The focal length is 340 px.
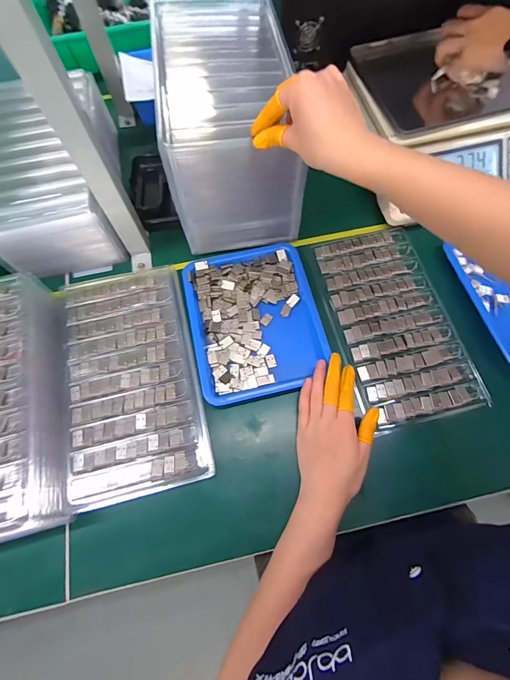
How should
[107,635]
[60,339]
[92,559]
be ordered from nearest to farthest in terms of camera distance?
[92,559]
[60,339]
[107,635]

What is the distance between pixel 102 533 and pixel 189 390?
19.2 cm

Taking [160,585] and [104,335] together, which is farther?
[160,585]

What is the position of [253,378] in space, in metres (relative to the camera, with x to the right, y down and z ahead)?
(-0.002, 0.050, 0.447)

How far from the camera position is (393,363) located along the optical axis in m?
0.452

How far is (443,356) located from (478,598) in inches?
12.03

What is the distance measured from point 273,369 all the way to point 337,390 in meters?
0.091

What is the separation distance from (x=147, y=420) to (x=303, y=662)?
27.3cm

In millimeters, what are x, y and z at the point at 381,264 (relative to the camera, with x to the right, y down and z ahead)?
(192, -115, 506)

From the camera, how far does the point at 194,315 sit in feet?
1.535

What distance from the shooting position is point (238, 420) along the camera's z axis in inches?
17.46

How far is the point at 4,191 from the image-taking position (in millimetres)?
465

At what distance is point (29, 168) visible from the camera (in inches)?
19.59

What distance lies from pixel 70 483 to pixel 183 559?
0.502 feet

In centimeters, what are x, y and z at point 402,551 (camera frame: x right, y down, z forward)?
(12.3, 17.6, 28.8)

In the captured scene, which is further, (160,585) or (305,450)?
(160,585)

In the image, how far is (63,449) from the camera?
0.402m

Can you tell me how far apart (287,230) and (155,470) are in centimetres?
38.0

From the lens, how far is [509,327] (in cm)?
47.2

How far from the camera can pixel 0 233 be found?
450 millimetres

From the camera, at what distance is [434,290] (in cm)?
49.0

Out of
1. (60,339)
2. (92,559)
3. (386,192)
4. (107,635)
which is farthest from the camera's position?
(107,635)

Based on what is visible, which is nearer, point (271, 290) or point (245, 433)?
point (245, 433)
